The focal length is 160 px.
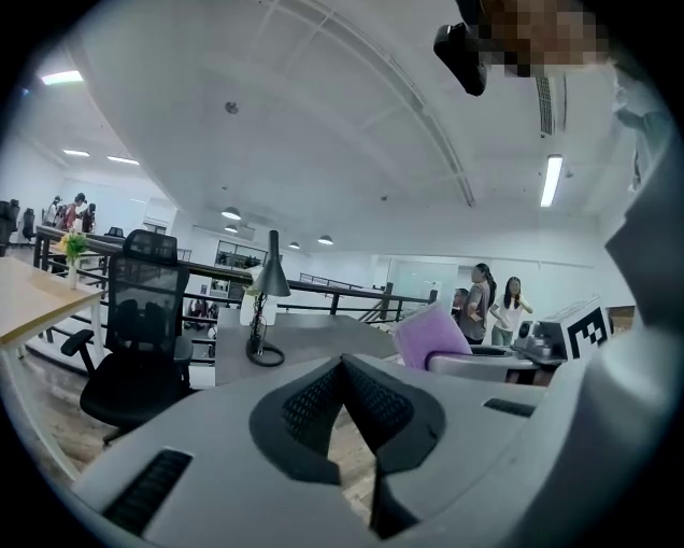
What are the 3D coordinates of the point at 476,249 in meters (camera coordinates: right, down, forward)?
(3.480, -0.637, 3.444)

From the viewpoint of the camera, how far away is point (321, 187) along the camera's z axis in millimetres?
3923

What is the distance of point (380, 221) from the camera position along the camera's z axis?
15.985 ft

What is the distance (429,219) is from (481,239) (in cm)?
148.2

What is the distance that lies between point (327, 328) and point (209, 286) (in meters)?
7.224

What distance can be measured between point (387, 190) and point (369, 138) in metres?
1.607

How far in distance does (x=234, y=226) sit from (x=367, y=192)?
5.065 meters

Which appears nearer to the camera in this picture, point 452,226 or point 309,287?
point 309,287

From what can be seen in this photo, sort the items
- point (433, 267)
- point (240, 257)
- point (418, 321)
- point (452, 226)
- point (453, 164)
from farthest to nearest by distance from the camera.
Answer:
point (240, 257), point (433, 267), point (452, 226), point (453, 164), point (418, 321)

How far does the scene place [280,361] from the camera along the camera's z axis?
56.1cm

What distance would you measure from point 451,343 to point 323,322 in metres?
1.225

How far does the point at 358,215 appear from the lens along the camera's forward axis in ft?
17.284

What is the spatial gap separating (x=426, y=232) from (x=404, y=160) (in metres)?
2.153

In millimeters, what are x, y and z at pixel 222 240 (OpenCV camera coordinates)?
(-5156, -1433, 5978)

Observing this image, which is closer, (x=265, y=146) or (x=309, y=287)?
(x=309, y=287)

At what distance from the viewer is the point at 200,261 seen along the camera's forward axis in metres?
5.365

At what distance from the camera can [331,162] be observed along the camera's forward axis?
299.9 cm

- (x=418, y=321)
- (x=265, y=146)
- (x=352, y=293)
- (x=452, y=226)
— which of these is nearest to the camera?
(x=418, y=321)

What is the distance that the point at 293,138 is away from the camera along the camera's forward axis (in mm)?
2395

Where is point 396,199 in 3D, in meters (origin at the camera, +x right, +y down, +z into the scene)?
(1.474, -2.021, 4.049)

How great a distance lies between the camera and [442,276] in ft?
17.003

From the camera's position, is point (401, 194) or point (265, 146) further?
point (401, 194)

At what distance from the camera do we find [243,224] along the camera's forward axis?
5568 millimetres
